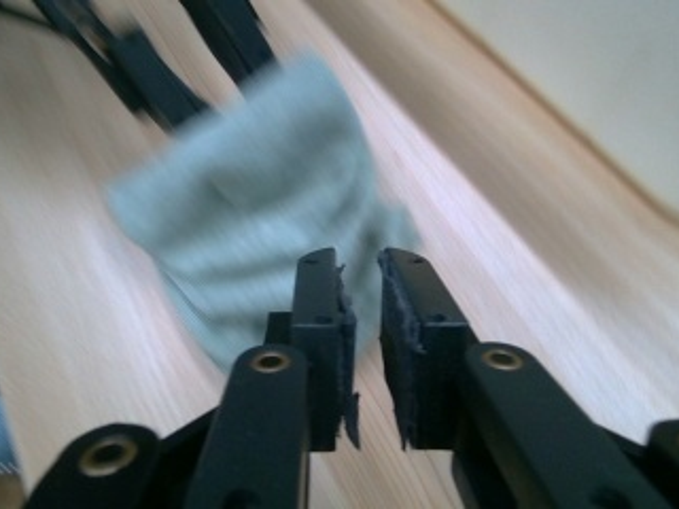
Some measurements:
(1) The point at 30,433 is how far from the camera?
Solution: approx. 141 millimeters
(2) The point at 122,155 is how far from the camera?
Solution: approx. 180 millimeters
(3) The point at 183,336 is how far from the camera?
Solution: approx. 151 millimeters
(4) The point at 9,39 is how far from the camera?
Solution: approx. 208 millimeters
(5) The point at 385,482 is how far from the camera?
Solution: approx. 132 millimeters
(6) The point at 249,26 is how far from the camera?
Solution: approx. 127 millimeters
